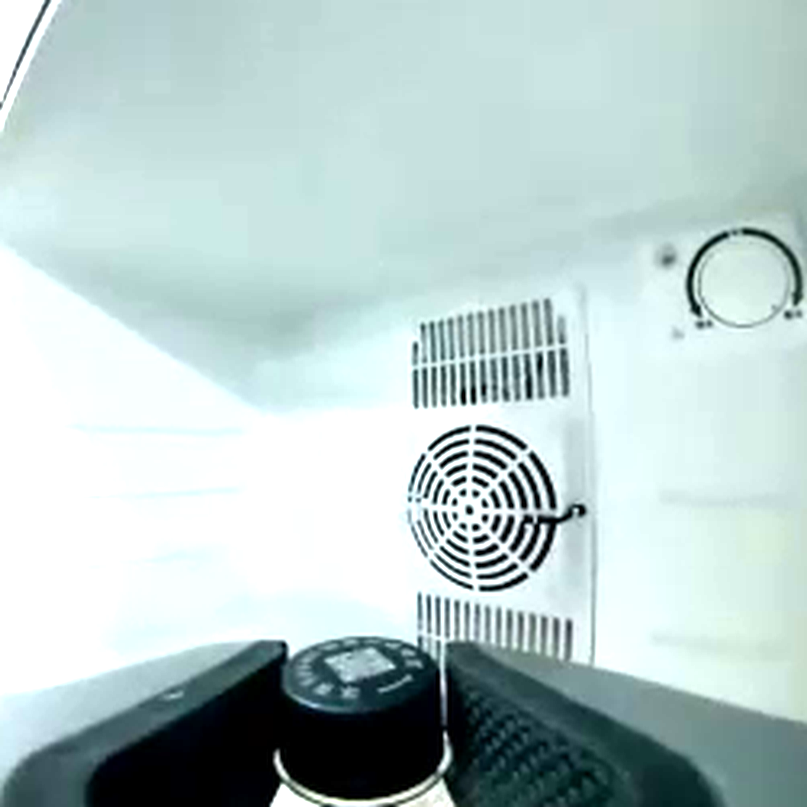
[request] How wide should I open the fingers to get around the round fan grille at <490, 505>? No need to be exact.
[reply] ~8 centimetres
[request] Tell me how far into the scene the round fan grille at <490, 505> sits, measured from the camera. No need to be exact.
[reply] ~23 centimetres
